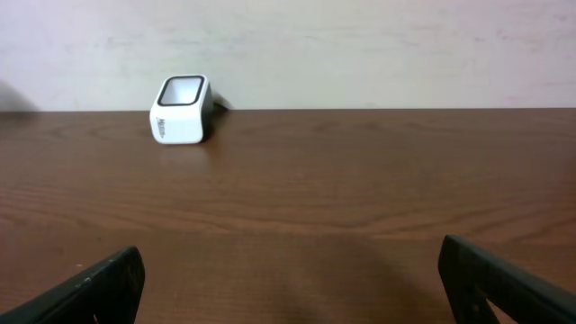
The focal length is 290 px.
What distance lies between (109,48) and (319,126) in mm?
439

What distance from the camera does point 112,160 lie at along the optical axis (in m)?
0.46

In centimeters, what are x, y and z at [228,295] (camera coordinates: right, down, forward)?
(-5.1, 12.0, 25.8)

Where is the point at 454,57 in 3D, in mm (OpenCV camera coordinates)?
(298, -183, 511)

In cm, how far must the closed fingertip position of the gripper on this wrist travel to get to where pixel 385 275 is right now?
20.7

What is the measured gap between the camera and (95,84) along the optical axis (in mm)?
610

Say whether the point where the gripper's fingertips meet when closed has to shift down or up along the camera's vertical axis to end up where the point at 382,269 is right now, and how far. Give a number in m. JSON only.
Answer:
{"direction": "down", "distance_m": 0.067}

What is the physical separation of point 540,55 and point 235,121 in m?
0.55

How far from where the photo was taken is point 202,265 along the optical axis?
286 mm

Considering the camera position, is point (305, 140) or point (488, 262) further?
point (305, 140)

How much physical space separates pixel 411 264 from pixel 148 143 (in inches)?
17.43

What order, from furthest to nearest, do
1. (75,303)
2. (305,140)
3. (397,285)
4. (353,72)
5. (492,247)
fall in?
(353,72), (305,140), (492,247), (397,285), (75,303)

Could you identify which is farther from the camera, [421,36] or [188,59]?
[188,59]

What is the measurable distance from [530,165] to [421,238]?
230 mm

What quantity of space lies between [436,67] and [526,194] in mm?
274

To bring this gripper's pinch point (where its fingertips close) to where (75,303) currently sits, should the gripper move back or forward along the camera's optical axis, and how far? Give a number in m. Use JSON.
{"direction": "back", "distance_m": 0.029}

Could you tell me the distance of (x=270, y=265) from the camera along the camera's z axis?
282 millimetres

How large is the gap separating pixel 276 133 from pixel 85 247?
0.31 m

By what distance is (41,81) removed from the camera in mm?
621

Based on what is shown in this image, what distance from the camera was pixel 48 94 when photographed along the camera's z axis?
2.085ft

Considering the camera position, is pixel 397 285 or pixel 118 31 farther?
pixel 118 31

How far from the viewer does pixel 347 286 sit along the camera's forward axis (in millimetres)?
259

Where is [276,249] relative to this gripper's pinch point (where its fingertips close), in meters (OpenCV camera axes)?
(-0.009, 0.056, 0.203)

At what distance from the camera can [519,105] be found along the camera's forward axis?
0.54m

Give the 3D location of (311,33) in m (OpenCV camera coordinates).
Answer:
(0.047, -0.225, 0.516)

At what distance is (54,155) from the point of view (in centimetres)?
48.8

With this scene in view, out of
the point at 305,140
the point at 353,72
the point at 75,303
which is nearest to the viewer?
the point at 75,303
